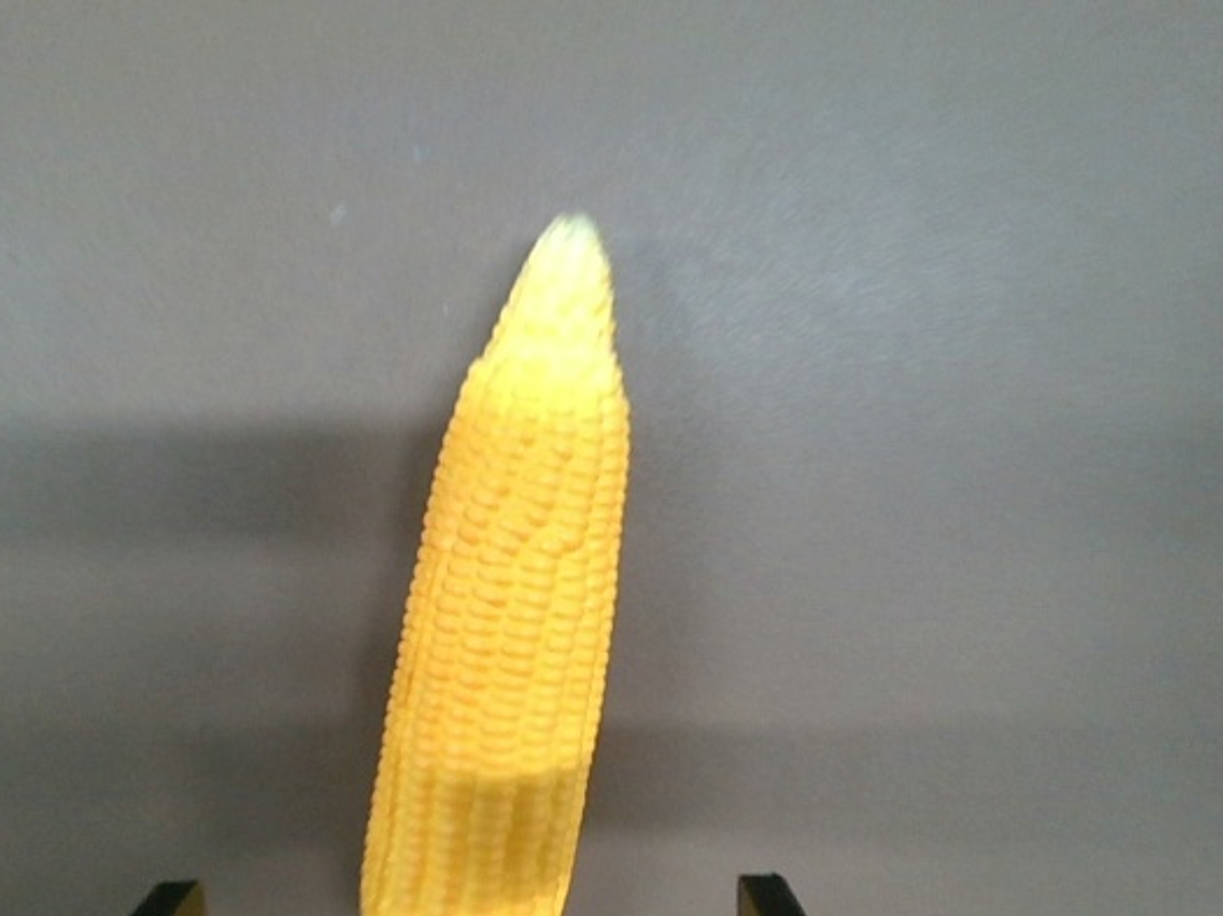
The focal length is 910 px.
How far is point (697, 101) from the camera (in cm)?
20.0
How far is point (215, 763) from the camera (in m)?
0.234
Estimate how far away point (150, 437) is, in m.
0.217
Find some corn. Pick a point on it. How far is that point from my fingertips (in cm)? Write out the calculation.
Where the fingertips would meet: pixel (475, 891), depth ≈ 16.4 cm
Corn: pixel (506, 642), depth ≈ 18.3 cm
Forward = object depth - fingertip depth = 18.3 - 16.4 = 1.9 cm
Right of the fingertips ≈ 0.5 cm
Down from the fingertips ≈ -4.4 cm
Straight-line distance = √(forward² + right² + down²) = √(1.9² + 0.5² + (-4.4)²) = 4.8 cm
